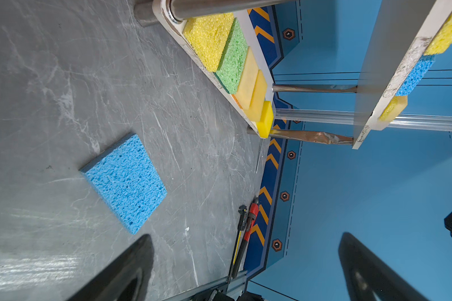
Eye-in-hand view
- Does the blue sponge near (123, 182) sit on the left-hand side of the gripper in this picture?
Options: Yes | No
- Yes
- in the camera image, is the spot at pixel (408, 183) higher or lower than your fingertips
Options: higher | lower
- higher
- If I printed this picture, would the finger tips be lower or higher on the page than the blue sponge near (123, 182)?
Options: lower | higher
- lower
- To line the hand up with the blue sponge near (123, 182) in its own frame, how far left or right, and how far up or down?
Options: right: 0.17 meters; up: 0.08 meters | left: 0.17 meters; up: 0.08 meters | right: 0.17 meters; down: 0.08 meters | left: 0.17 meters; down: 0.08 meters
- left: 0.17 meters; down: 0.08 meters
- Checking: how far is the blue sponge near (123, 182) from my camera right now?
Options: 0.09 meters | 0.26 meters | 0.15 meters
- 0.26 meters
